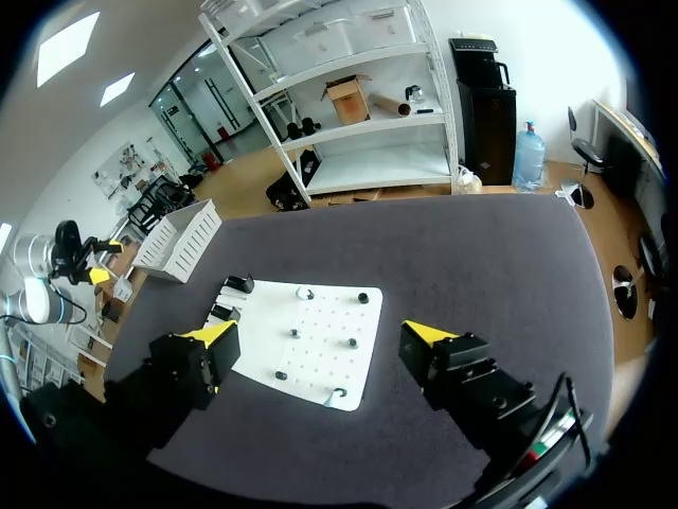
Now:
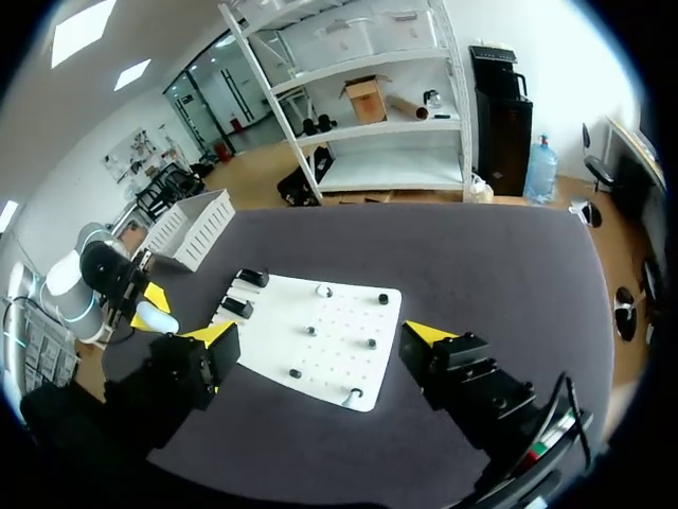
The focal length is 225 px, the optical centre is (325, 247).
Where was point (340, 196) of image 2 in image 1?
[329, 198]
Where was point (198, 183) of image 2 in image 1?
[188, 195]
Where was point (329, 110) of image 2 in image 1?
[313, 113]
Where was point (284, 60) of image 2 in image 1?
[265, 66]
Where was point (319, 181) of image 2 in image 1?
[307, 185]
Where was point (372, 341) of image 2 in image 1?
[353, 341]
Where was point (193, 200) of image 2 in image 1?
[182, 212]
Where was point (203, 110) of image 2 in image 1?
[190, 121]
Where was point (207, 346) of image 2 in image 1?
on the gripper
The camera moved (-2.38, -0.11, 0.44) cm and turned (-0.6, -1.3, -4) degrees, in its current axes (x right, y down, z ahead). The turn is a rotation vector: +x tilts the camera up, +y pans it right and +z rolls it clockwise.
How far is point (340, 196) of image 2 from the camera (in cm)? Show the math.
Match in image 1: (329, 198)
Lens distortion: small
Without the rotation = (329, 198) rotated by (0.6, 1.3, 4) degrees = (338, 196)
Shift in x = 338 − 340 = -2 px, too small to triangulate
Estimated depth ≈ 173.4 cm
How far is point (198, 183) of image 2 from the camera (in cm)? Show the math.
Match in image 1: (188, 195)
Lens distortion: too large to triangulate
Estimated depth ≈ 246.0 cm
